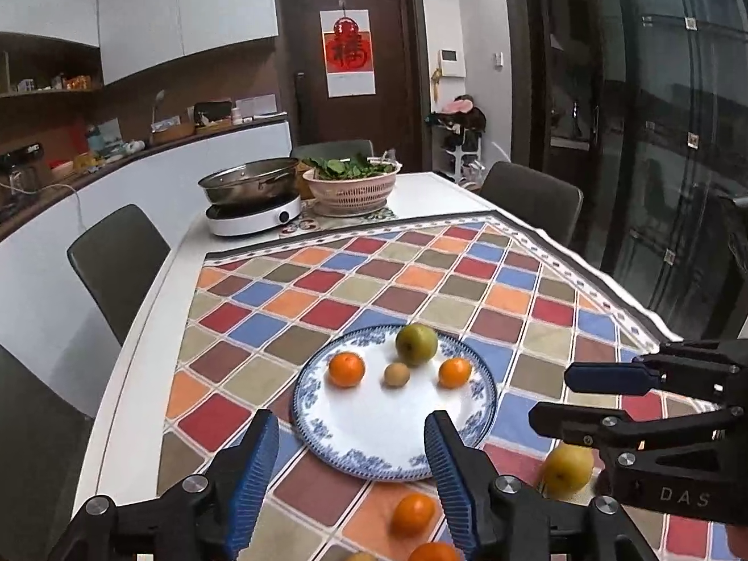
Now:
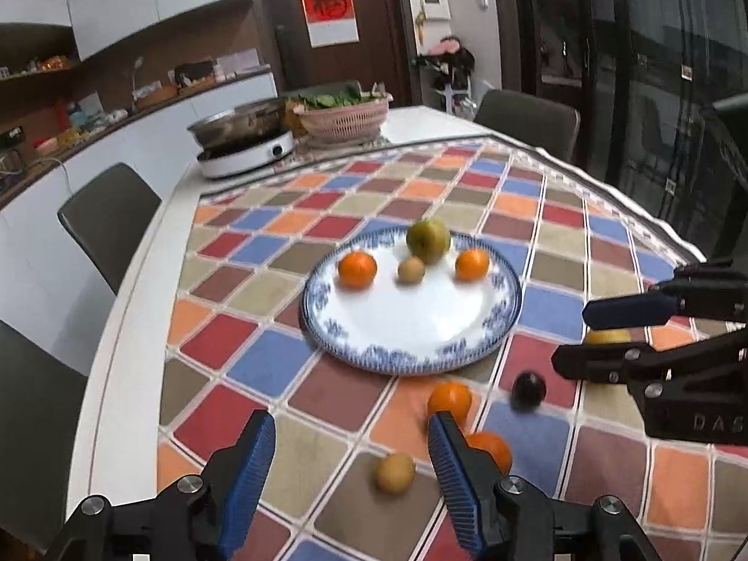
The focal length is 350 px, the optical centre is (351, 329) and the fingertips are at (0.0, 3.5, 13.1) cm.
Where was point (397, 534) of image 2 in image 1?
out of view
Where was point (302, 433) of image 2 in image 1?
[282, 523]
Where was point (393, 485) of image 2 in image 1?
out of view
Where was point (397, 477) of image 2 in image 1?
out of view
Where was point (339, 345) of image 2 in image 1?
[322, 446]
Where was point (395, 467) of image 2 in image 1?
out of view
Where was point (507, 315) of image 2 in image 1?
[481, 426]
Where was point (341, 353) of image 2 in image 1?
[324, 454]
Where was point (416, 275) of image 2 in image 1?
[401, 379]
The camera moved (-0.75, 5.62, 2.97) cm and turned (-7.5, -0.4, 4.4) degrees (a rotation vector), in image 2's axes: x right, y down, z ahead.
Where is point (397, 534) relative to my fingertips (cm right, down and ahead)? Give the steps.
In image 1: out of view, so can't triangulate
Depth ≈ 19.5 cm
Right of the camera ≈ 3.0 cm
Down from the camera ≈ 13.1 cm
Offset = (right, down, depth) - fingertips = (3.0, 13.1, 19.5) - (0.0, 3.5, 13.1) = (3.0, 9.6, 6.4) cm
If I closed now, would that point be between the fingertips? no
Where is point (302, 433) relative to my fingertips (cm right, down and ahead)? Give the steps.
In image 1: (282, 523)
Lens distortion: too large to triangulate
Depth ≈ 25.9 cm
Right of the camera ≈ -3.8 cm
Down from the camera ≈ 8.0 cm
Offset = (right, down, depth) - fingertips = (-3.8, 8.0, 25.9) - (0.0, 3.5, 13.1) = (-3.8, 4.5, 12.8) cm
If I closed now, would that point be between the fingertips? no
